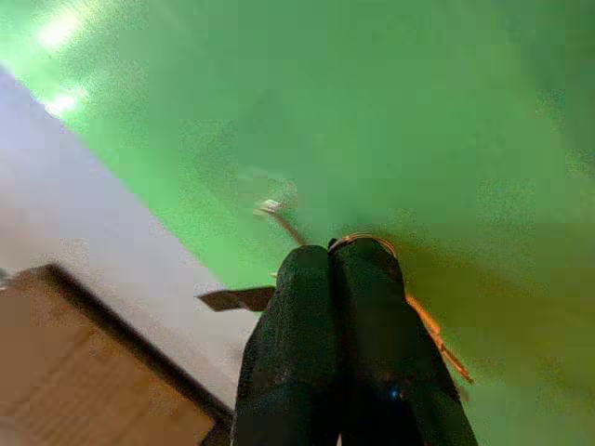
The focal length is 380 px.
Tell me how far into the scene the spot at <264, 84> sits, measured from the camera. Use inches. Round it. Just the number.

3

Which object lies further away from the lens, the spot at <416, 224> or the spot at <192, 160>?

spot at <192, 160>

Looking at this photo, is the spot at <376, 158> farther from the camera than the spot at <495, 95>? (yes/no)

Yes.

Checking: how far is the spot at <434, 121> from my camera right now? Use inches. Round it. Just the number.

3

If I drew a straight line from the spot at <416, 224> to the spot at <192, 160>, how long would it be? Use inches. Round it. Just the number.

3

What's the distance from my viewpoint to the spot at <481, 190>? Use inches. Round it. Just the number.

3

